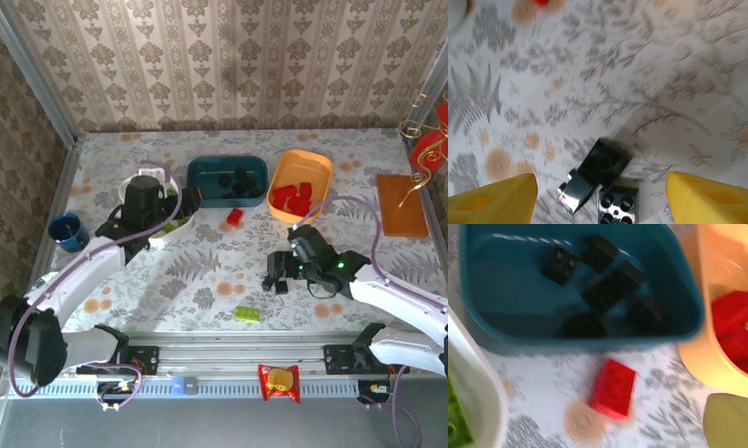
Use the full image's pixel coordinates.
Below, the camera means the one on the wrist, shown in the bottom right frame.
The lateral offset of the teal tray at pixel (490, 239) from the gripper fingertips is 0.076m left.
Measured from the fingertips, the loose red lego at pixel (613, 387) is 0.213m away.
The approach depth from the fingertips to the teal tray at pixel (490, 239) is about 0.265m.
